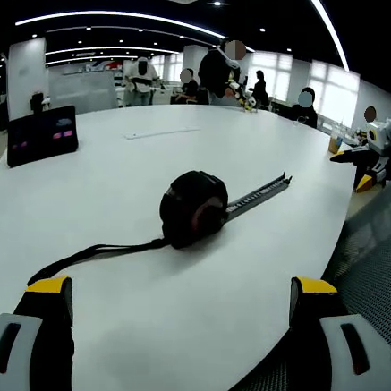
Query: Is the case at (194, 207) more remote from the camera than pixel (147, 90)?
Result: No
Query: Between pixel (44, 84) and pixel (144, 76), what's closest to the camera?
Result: Pixel (144, 76), by the look of it.
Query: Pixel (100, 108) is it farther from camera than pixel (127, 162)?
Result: Yes
